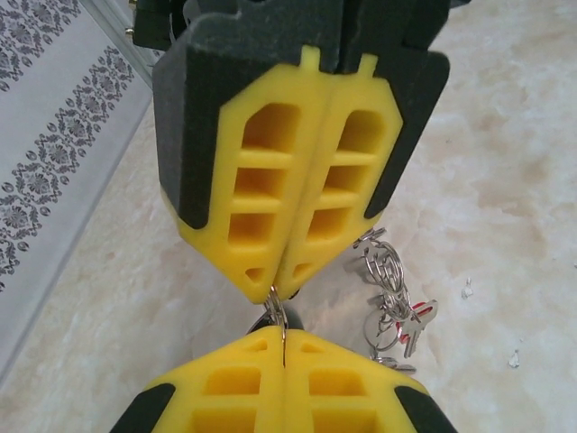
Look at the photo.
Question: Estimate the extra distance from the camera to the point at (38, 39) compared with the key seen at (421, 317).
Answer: About 11in further away.

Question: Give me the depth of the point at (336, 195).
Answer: Depth: 3in.

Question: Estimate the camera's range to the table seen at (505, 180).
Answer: 11in, roughly.

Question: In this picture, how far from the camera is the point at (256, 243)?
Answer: Looks like 3in.

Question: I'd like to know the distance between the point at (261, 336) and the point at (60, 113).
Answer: Estimated: 24in.

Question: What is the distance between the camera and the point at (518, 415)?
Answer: Its depth is about 8in.

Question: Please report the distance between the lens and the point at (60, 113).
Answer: I'd estimate 22in.

